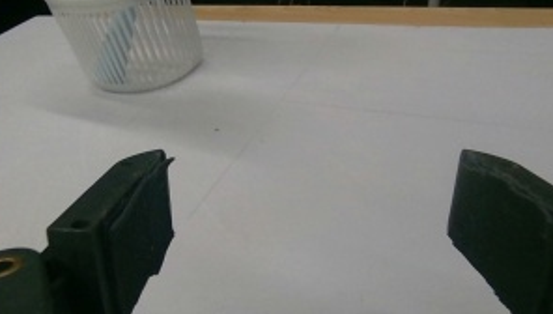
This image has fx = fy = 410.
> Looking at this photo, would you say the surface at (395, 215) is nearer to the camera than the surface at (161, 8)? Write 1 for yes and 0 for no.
1
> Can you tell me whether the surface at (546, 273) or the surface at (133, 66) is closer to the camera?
Pretty sure it's the surface at (546, 273).
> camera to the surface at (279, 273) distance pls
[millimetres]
It's 209 mm away.
